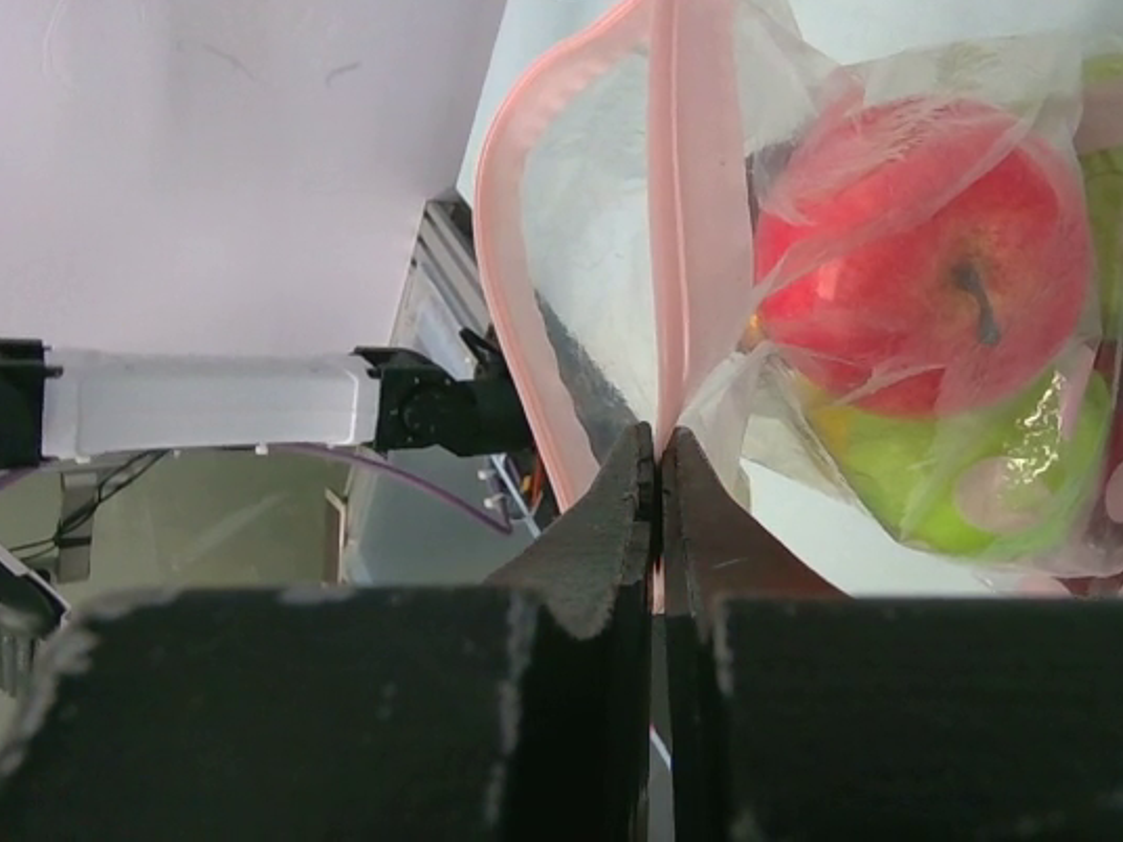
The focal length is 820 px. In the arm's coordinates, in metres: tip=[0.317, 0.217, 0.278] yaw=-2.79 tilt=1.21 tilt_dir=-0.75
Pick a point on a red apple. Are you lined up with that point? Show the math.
Red apple: at (931, 246)
Where the gripper would land if lowered straight down: (971, 413)
Gap right in the image ≈ 0.002 m
Gap up in the image ≈ 0.043 m
Image right, in the arm's axes = (cos(yaw), sin(yaw)) = (cos(-2.79), sin(-2.79)) = (-0.939, -0.344)
Image up, in the arm's axes = (-sin(yaw), cos(yaw)) = (0.344, -0.939)
Move = gap right × image right + gap up × image up = 0.002 × (-0.939, -0.344) + 0.043 × (0.344, -0.939) = (0.013, -0.041) m
Target = tip + move = (0.317, 0.217) + (0.013, -0.041) = (0.330, 0.176) m
Distance to move = √(0.013² + (-0.041)²) = 0.043 m
Lined up (within 0.02 m)? 0.043 ≥ 0.02, so no
